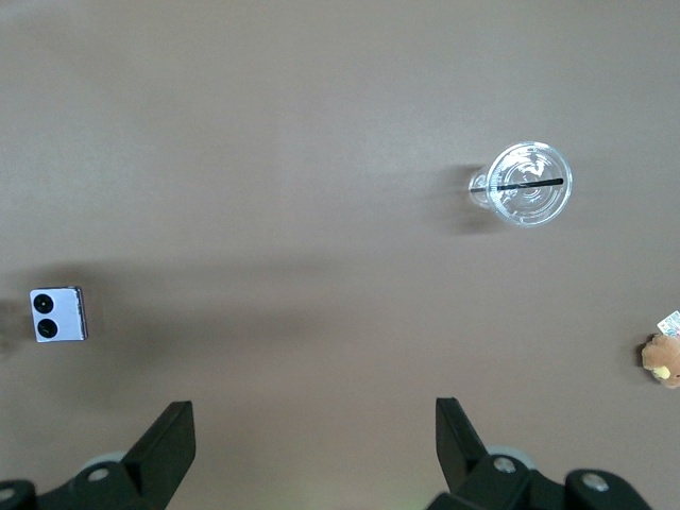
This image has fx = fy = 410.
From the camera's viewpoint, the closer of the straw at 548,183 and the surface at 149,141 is the straw at 548,183.
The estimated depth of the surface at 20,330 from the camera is 66 centimeters.
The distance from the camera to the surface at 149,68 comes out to 60 centimeters.
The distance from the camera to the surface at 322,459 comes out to 68 centimeters.
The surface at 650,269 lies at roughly 62 centimeters from the camera.
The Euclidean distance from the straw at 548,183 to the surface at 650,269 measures 31 centimeters.
